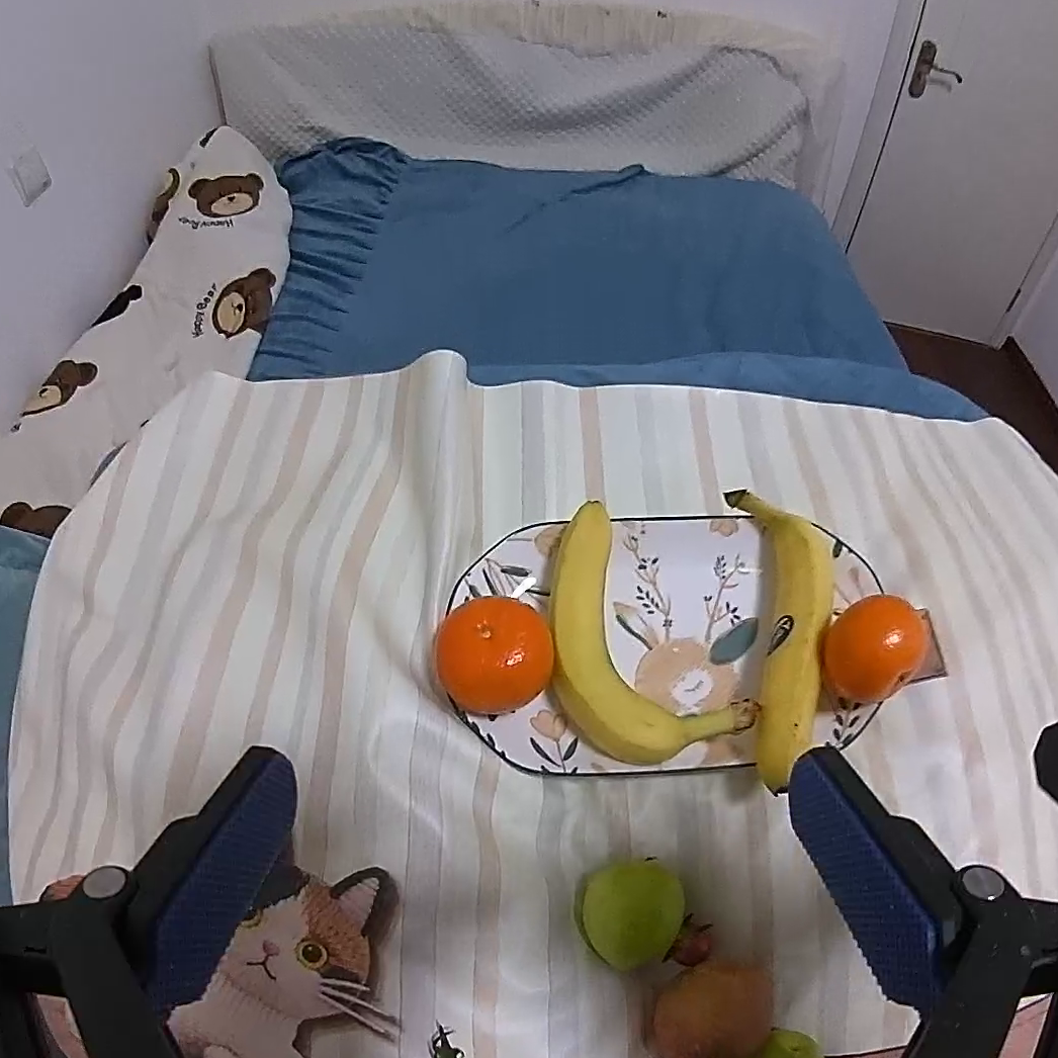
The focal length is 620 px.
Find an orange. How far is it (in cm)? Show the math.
Position in the image: (493, 645)
Edges: (435, 654), (553, 654)
Size in the image = 553 − 435 = 118 px
Actual size ≈ 6.2 cm
Depth = focal length × actual size ÷ size in the image = 620 × 6.2 ÷ 118 = 32.6 cm
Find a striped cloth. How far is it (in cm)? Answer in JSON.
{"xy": [257, 572], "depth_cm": 35.3}
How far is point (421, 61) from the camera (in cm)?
106.1
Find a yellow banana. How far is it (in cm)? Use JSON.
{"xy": [616, 718], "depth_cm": 30.9}
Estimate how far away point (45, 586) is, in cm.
35.2
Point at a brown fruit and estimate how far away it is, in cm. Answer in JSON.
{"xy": [712, 1016], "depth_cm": 23.5}
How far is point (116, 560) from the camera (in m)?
0.367
